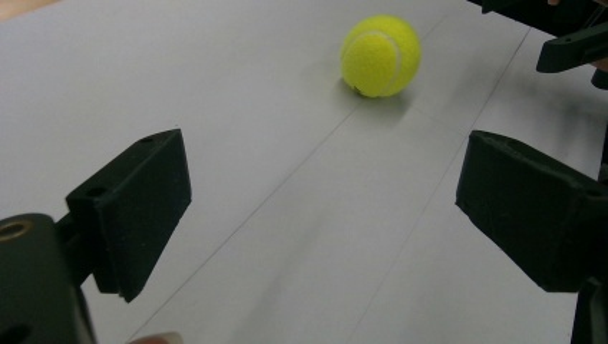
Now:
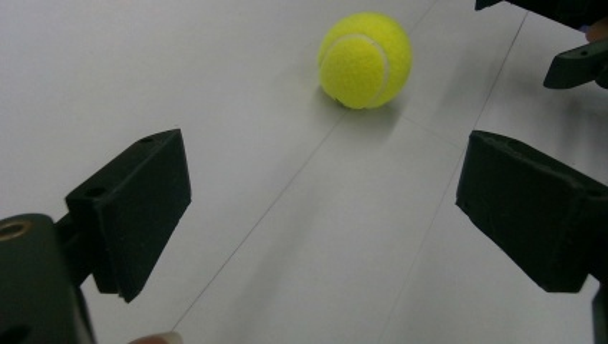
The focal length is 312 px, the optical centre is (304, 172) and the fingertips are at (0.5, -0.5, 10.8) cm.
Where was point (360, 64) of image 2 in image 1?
[376, 55]
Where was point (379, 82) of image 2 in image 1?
[391, 71]
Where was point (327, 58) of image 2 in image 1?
[349, 50]
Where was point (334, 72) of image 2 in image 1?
[354, 62]
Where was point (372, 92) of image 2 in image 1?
[385, 80]
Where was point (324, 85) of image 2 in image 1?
[345, 75]
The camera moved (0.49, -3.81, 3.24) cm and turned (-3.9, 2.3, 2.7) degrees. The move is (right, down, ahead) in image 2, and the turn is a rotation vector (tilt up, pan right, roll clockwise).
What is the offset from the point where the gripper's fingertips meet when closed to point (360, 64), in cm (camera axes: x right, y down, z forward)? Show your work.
In image 1: (376, 55)
Lens distortion: small
With the camera's turn undone = (376, 55) rotated by (3.9, -2.3, -2.7) degrees = (359, 28)
Parallax in y = 28 - 64 = -36 px
Pixels from centre = 28 - 172 = -144 px
Depth = (focal length × move down - pixels from centre × move ahead) / parallax = (312 × (-3.81) - (-144) × 3.24) / (-36) = (-1188.72 - (-466.56)) / (-36) = -722.16 / (-36) = 20.1 cm
Right of the camera = (x - centre x) × depth / focal length = (360 - 304) × 20.1 / 312 = 3.6 cm
Down from the camera = (y - centre y) × depth / focal length = (64 - 172) × 20.1 / 312 = -7.0 cm
Offset = (right, down, depth) - fingertips = (3.6, -7.0, 20.1) - (0.5, -0.5, 10.8) = (3.1, -6.5, 9.3) cm
Between the fingers? no
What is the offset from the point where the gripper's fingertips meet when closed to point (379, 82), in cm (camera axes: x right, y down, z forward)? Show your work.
In image 1: (391, 71)
Lens distortion: small
With the camera's turn undone = (391, 71) rotated by (3.9, -2.3, -2.7) degrees = (374, 44)
Parallax in y = 44 - 82 = -38 px
Pixels from centre = 44 - 172 = -128 px
Depth = (focal length × move down - pixels from centre × move ahead) / parallax = (312 × (-3.81) - (-128) × 3.24) / (-38) = (-1188.72 - (-414.72)) / (-38) = -774 / (-38) = 20.4 cm
Right of the camera = (x - centre x) × depth / focal length = (379 - 304) × 20.4 / 312 = 4.9 cm
Down from the camera = (y - centre y) × depth / focal length = (82 - 172) × 20.4 / 312 = -5.9 cm
Offset = (right, down, depth) - fingertips = (4.9, -5.9, 20.4) - (0.5, -0.5, 10.8) = (4.4, -5.4, 9.6) cm
Between the fingers? no
